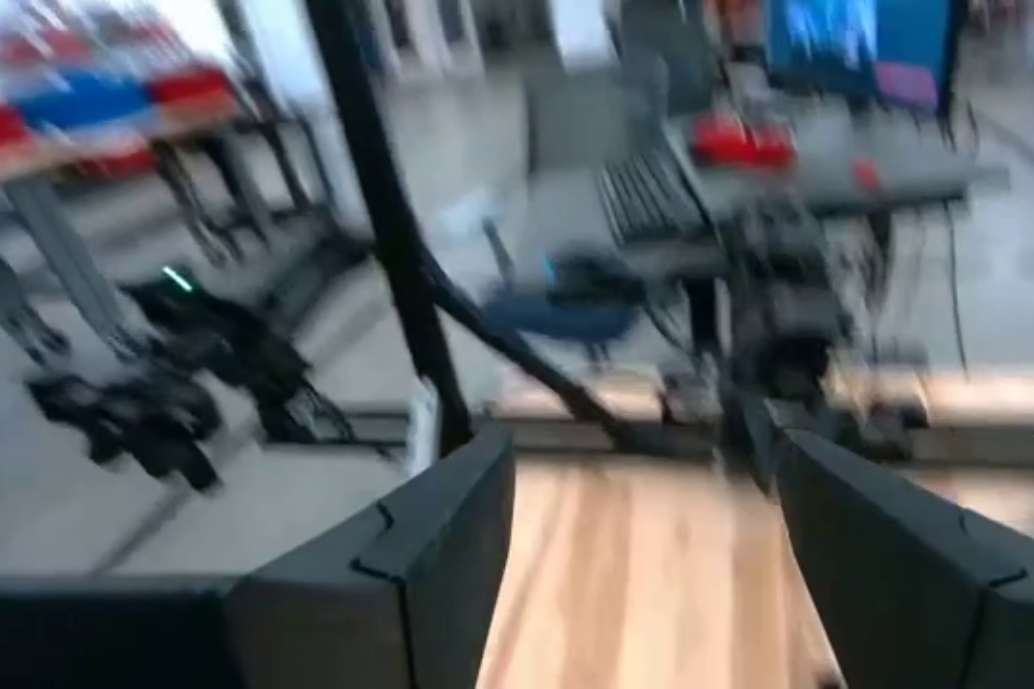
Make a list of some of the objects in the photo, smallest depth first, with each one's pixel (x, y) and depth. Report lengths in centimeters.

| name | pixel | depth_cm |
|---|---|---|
| computer monitor | [902, 52] | 80.0 |
| red object | [866, 173] | 98.1 |
| red object | [719, 138] | 109.4 |
| black keyboard | [646, 198] | 117.4 |
| blue bin | [81, 98] | 259.4 |
| red object | [64, 44] | 278.8 |
| red object | [203, 83] | 295.2 |

